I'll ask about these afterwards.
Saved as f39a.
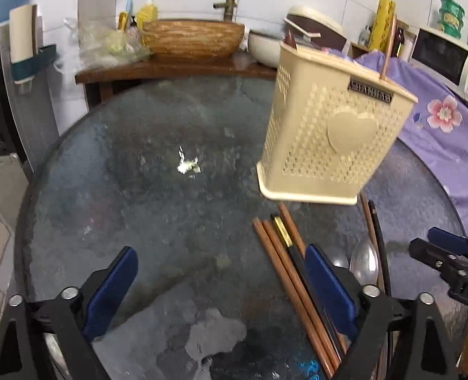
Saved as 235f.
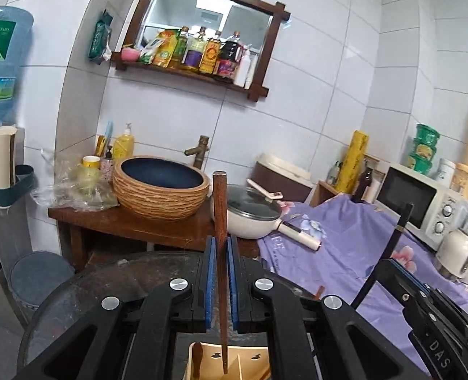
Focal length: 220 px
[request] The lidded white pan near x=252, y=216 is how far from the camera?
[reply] 761 mm
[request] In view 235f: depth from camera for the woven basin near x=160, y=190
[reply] 673 mm
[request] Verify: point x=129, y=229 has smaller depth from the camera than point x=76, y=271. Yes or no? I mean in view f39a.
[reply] no
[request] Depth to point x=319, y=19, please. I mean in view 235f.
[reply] 925 mm
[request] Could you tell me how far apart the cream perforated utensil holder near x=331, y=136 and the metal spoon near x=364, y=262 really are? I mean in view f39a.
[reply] 123 mm
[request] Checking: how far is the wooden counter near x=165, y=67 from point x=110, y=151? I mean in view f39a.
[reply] 448 mm
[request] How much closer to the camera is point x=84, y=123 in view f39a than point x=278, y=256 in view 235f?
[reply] 492 mm
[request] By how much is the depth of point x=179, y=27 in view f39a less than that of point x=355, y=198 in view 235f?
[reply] 493 mm
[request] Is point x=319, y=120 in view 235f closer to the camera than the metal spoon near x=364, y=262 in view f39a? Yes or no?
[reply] no
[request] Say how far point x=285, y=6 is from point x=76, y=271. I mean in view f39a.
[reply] 1263 mm
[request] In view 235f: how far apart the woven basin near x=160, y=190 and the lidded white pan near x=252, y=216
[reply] 320 mm
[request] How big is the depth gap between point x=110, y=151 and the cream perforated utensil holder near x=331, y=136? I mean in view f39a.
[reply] 81 mm
